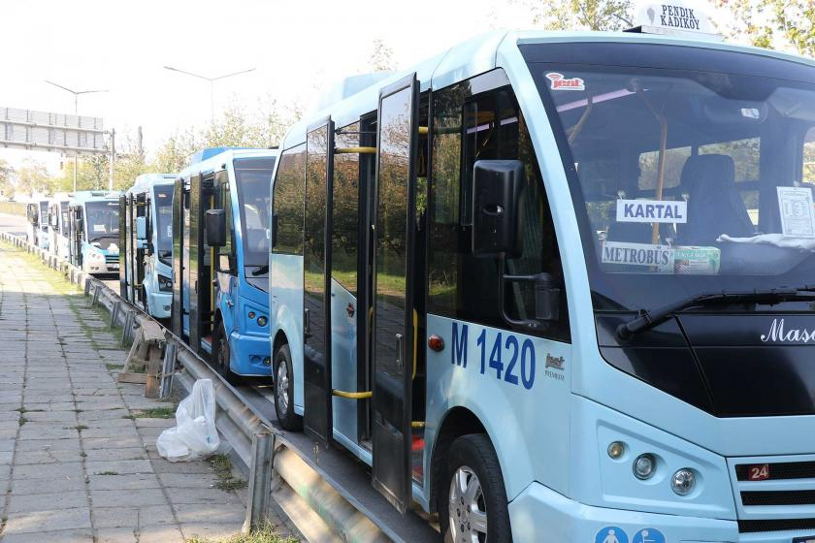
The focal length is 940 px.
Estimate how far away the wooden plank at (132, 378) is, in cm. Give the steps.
Opposite edges: (118, 377), (146, 379)
Physical size ≈ 34.0 cm
Apparent size = √((146 − 118)² + (379 − 377)²) = 28 px
Distance = focal length × physical size ÷ apparent size = 940 × 34.0 ÷ 28 = 1141.4 cm
